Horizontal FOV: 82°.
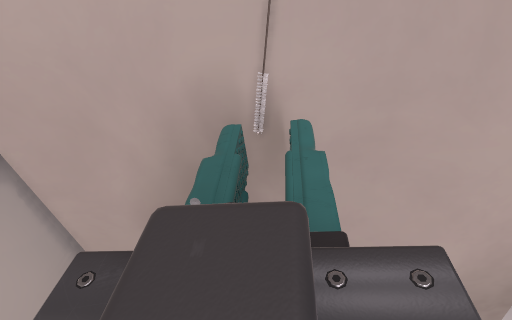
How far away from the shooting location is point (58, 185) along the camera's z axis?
1.001ft

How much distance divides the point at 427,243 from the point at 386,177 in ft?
0.39

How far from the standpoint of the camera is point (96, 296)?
0.07 m

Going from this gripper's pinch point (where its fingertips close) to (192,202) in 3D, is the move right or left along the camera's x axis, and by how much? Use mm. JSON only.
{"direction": "left", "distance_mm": 20}

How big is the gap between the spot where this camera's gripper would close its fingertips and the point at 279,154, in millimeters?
107

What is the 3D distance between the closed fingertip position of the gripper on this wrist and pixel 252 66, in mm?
84

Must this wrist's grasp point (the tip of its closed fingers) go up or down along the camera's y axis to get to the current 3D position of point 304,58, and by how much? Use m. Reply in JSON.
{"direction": "up", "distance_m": 0.064}

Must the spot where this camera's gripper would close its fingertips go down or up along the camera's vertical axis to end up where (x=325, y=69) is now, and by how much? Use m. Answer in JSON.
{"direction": "up", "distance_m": 0.058}

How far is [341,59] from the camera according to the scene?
20.9cm

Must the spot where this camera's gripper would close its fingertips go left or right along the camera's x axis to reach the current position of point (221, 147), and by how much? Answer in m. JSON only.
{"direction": "left", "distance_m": 0.022}

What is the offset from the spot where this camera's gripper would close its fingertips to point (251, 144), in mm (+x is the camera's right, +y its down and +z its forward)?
(-11, -5, 101)

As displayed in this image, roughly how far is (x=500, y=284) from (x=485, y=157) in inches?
8.93

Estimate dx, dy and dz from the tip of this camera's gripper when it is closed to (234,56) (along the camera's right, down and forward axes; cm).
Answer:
(-2.2, -6.6, 5.4)

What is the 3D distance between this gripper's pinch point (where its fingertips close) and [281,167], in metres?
0.12

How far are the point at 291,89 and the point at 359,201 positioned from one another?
14.1cm

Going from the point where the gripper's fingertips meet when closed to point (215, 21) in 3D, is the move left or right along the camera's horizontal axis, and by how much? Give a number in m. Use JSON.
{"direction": "left", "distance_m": 0.034}

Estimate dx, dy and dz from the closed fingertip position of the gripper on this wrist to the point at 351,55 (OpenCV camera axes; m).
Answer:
(0.061, -0.065, 0.049)

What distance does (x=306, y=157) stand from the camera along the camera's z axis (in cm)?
11.9

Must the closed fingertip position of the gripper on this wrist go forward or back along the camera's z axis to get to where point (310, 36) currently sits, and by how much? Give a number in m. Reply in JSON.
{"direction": "forward", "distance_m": 0.043}

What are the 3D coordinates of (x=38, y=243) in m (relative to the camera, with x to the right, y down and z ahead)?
(-0.258, 0.099, 0.347)
